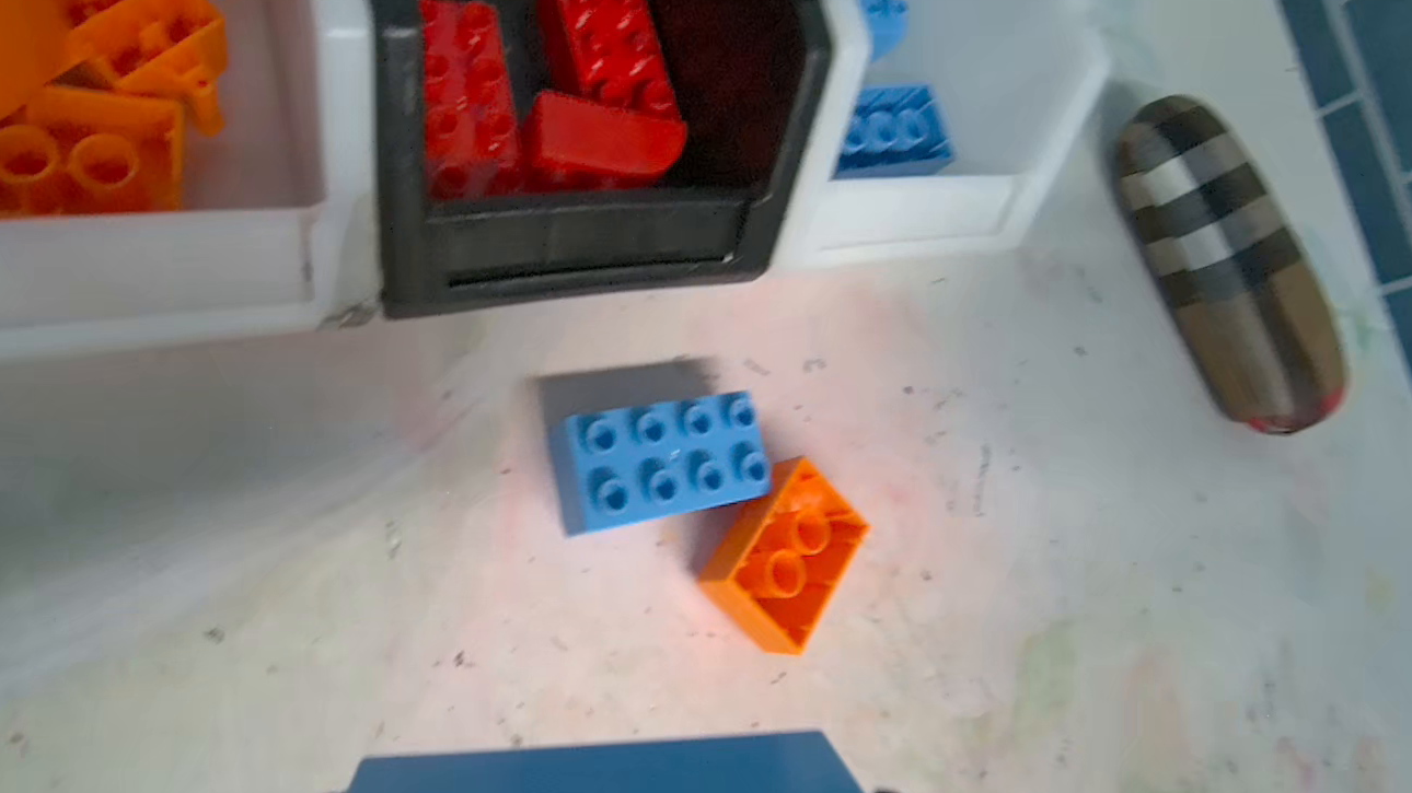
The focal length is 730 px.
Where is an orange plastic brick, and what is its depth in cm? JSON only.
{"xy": [772, 576], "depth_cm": 22.9}
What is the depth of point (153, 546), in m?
0.180
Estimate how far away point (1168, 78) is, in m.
0.413
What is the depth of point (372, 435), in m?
0.206
